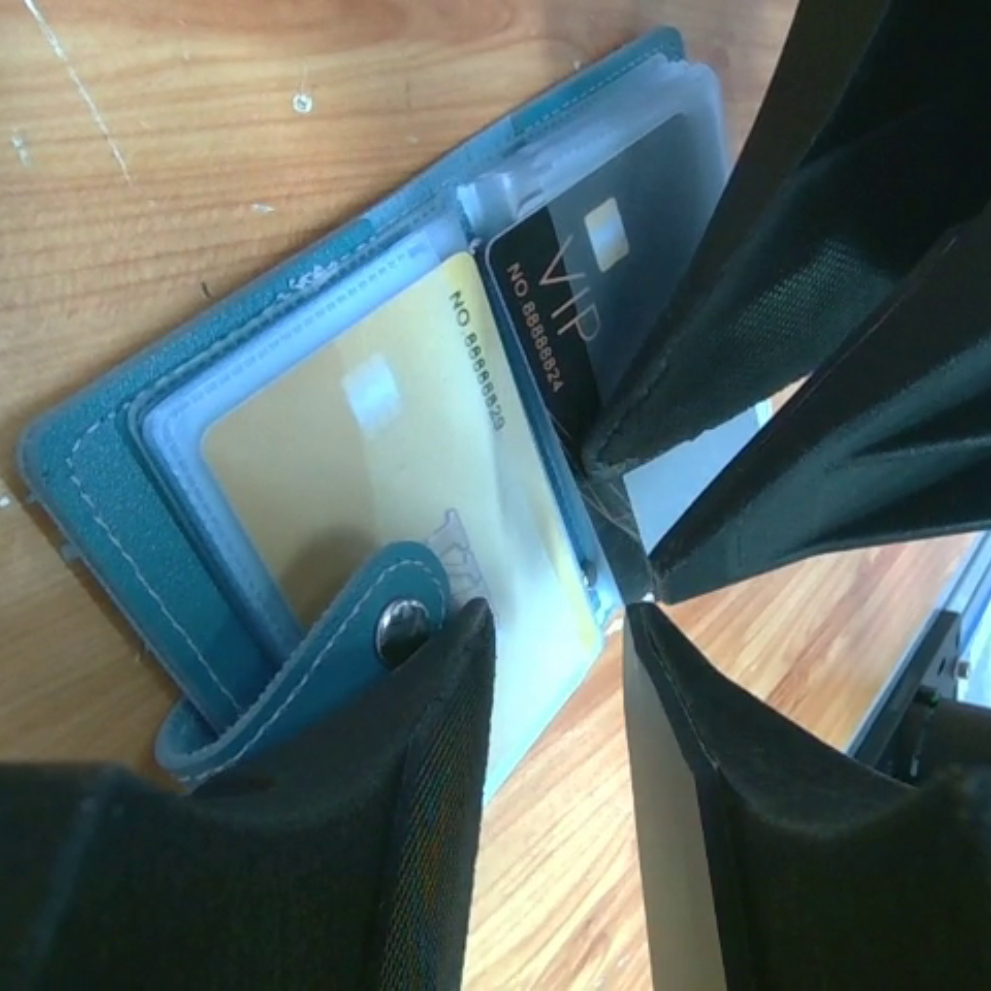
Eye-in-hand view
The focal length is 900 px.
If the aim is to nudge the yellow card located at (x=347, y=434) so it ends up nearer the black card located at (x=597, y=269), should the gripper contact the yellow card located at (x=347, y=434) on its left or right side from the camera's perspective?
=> Left.
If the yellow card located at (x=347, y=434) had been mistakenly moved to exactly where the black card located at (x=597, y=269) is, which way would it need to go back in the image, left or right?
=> Left.
